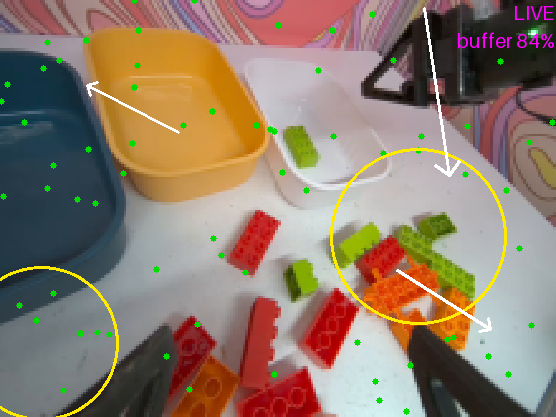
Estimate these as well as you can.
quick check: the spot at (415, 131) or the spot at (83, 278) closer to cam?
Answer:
the spot at (83, 278)
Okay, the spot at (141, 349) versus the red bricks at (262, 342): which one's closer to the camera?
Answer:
the spot at (141, 349)
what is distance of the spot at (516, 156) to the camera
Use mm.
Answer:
533 mm
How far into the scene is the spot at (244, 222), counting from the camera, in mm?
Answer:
297 mm
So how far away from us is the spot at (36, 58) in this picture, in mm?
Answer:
262 mm
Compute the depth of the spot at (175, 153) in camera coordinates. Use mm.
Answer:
320 mm
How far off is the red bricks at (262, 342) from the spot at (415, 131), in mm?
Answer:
518 mm
